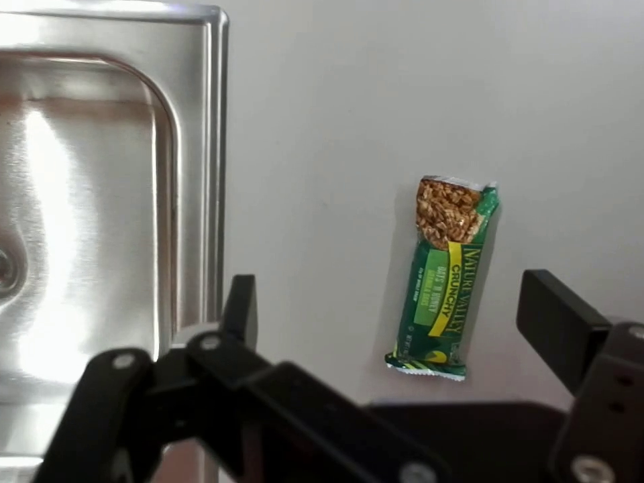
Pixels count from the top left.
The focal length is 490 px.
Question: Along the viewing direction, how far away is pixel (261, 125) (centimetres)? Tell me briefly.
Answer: Somewhere near 31.8 centimetres.

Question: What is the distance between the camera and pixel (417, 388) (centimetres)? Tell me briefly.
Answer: Estimated at 37.4 centimetres.

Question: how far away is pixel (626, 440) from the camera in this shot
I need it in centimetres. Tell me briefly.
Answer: I'd say 7.7 centimetres.

